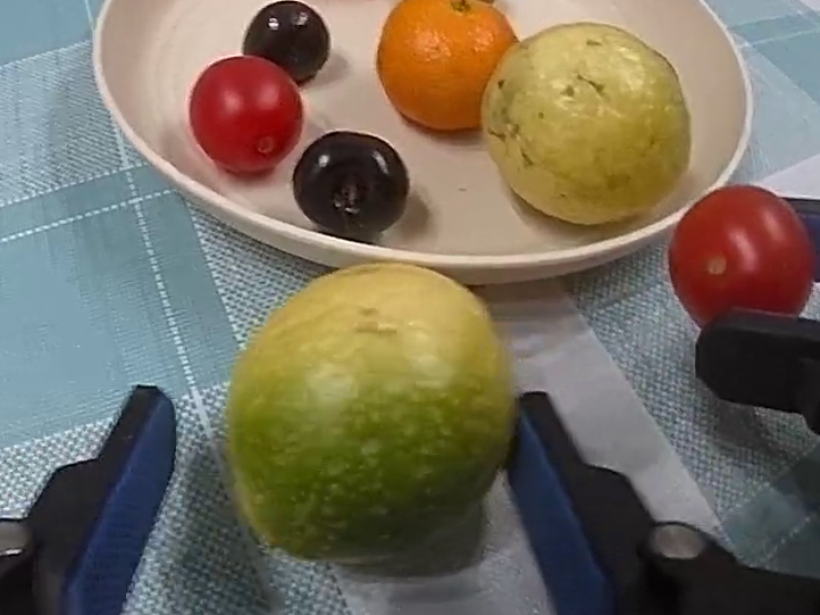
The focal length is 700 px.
(1) To drag the cream plate located at <184, 8> toward the centre of the photo, which way should it be pulled, right or left?
Solution: right
(2) Would the cream plate located at <184, 8> be right of centre in a horizontally flipped copy of this image?
Solution: yes
